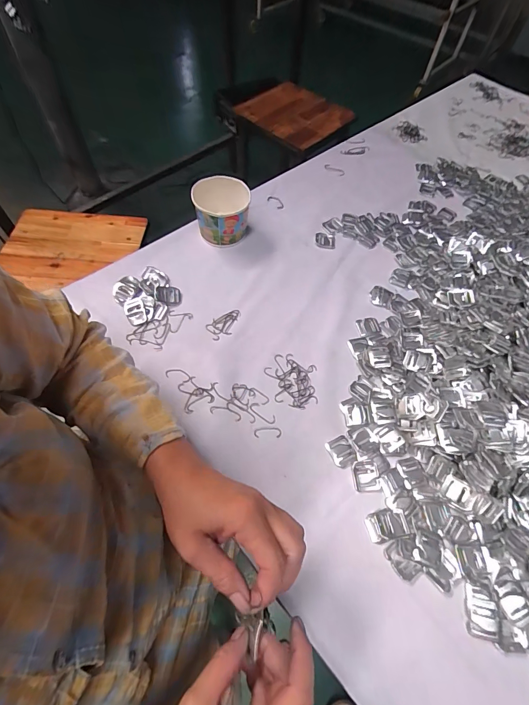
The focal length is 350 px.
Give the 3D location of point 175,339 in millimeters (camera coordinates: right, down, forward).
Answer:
(-127, -19, 493)

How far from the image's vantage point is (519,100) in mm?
871

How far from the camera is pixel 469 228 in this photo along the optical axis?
2.045 ft

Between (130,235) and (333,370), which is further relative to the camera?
(130,235)

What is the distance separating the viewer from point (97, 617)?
0.255m

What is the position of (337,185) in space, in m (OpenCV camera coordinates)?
(0.144, -0.331, 0.680)

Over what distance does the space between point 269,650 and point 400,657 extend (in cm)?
17.4

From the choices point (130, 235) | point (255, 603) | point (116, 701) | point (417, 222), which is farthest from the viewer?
point (130, 235)

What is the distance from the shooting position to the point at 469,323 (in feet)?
1.638

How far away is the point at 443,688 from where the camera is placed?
0.330m

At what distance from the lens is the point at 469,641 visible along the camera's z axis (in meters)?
0.348

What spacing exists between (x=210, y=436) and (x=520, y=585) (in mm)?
369

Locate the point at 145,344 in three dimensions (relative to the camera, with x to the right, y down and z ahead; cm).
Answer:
(-16.7, -1.1, 48.6)

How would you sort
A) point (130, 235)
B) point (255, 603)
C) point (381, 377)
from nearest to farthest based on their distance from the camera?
1. point (255, 603)
2. point (381, 377)
3. point (130, 235)

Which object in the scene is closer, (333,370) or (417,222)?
(333,370)

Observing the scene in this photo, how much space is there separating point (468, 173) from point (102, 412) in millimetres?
802

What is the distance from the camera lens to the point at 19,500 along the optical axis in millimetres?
214

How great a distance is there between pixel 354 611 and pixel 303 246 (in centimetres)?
50.7

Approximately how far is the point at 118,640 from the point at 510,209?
0.852 metres

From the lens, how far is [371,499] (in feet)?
1.335

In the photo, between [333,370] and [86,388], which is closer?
[86,388]

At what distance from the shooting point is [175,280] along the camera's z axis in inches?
21.40

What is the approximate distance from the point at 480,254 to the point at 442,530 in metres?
0.431
